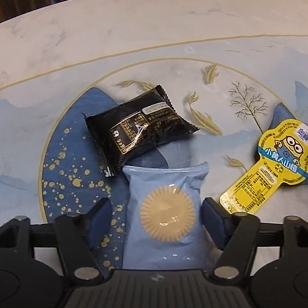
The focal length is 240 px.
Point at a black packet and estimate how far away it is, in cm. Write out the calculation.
Location: (137, 131)
Opposite edges: (96, 147), (177, 113)
Apparent size = sqrt((177 - 96)^2 + (147 - 113)^2) = 88 px
Real size ≈ 6.7 cm
Distance from the camera = focal length * real size / apparent size = 240 * 6.7 / 88 = 18.3 cm
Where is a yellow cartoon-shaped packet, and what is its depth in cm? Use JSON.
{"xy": [274, 166], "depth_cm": 17.5}
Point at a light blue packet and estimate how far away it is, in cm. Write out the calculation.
Location: (166, 220)
Opposite edges: (126, 217), (200, 215)
Apparent size = sqrt((200 - 126)^2 + (217 - 215)^2) = 74 px
Real size ≈ 4.6 cm
Distance from the camera = focal length * real size / apparent size = 240 * 4.6 / 74 = 14.9 cm
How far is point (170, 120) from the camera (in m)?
0.182
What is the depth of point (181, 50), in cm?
25.8
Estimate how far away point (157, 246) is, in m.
0.135
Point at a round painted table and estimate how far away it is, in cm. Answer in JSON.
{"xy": [127, 28], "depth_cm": 27.8}
